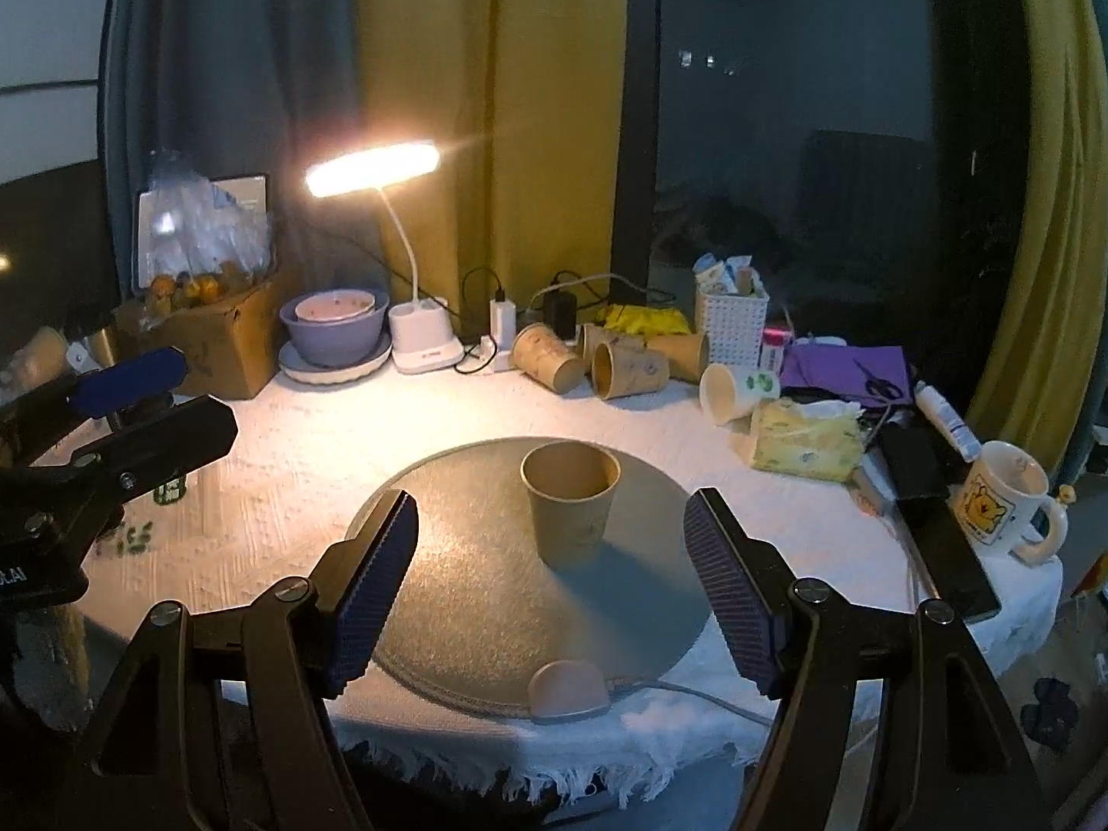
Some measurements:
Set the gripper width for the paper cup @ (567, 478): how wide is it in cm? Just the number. 6.0
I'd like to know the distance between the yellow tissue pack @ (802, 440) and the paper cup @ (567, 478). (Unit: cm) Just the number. 24.9
